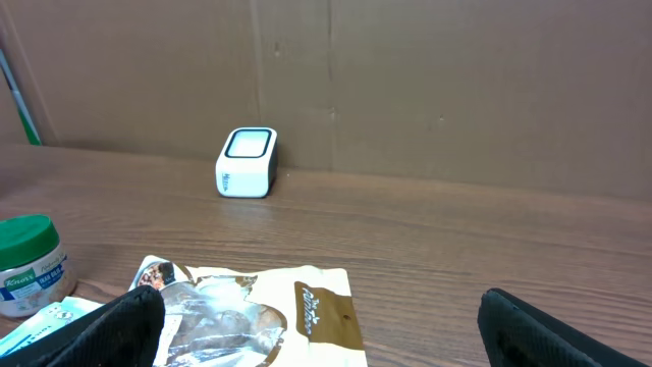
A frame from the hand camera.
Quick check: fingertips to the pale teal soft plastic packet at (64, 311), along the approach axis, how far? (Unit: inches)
The pale teal soft plastic packet at (64, 311): 6.0 inches.
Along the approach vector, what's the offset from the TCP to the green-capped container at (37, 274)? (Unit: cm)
Around 18.1 centimeters forward.
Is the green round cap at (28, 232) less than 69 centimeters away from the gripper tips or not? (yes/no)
Yes
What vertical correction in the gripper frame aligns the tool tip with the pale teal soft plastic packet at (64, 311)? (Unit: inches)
The up/down offset of the pale teal soft plastic packet at (64, 311) from the tool axis, in the gripper's frame, is 6.5 inches down.
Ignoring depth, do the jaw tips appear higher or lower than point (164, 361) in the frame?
The jaw tips are higher in the frame.
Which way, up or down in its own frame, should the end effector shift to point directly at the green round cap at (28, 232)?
In the tool frame, the vertical direction toward the green round cap at (28, 232) is down.
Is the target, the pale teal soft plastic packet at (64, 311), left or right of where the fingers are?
Confirmed: left.
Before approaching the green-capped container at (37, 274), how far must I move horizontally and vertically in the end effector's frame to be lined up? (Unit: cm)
Aligning the claw with the green-capped container at (37, 274) in the end effector's frame takes 28.2 centimeters left and 14.5 centimeters down.
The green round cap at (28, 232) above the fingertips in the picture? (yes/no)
Yes.
